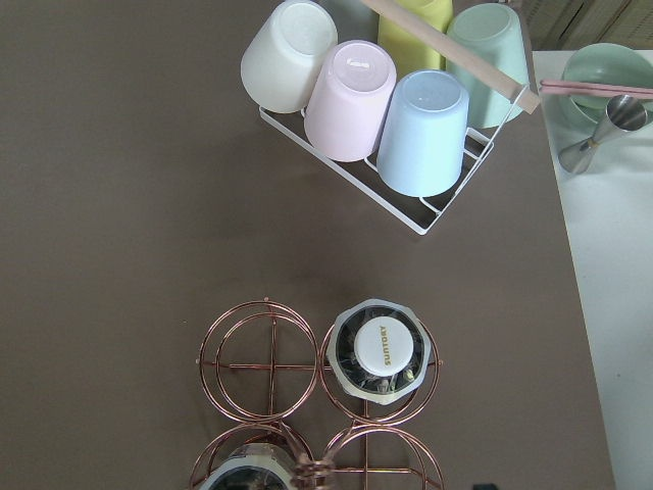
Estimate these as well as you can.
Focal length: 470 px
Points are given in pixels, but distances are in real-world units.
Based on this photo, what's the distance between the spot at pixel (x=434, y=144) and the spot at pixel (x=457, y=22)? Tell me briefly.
roughly 104 mm
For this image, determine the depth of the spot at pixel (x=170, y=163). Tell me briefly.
Maybe 516 mm.
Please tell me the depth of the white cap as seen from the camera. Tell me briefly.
Depth: 343 mm.
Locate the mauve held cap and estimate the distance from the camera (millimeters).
This image doesn't seem to have a mauve held cap in it.
